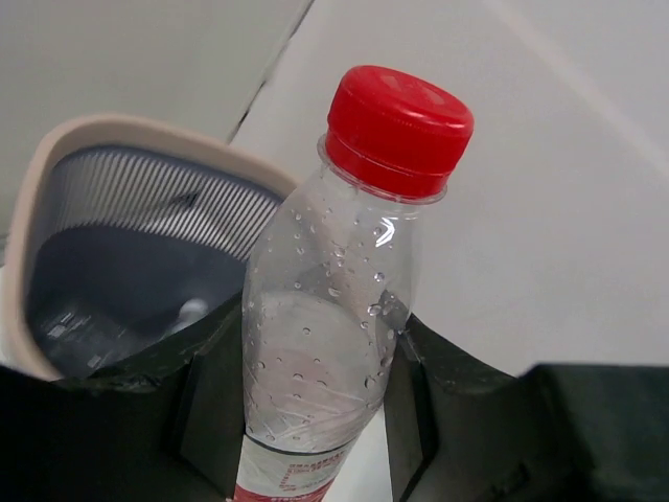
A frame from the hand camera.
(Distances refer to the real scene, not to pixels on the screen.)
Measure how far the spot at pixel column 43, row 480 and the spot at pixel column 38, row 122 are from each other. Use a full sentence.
The distance of the spot at pixel column 43, row 480 from the spot at pixel column 38, row 122 is about 20.2 inches.
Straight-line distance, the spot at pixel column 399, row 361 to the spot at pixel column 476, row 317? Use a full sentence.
The actual distance between the spot at pixel column 399, row 361 and the spot at pixel column 476, row 317 is close to 21.5 inches.
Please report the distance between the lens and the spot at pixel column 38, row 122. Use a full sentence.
The spot at pixel column 38, row 122 lies at roughly 17.2 inches from the camera.
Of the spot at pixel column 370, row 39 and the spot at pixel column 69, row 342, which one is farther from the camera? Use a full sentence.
Between the spot at pixel column 69, row 342 and the spot at pixel column 370, row 39, the object deeper in the scene is the spot at pixel column 370, row 39.
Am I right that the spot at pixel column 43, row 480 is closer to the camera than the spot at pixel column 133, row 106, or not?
Yep.
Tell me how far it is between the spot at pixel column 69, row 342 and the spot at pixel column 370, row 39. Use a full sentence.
Going straight from the spot at pixel column 69, row 342 to the spot at pixel column 370, row 39 covers 20.3 inches.
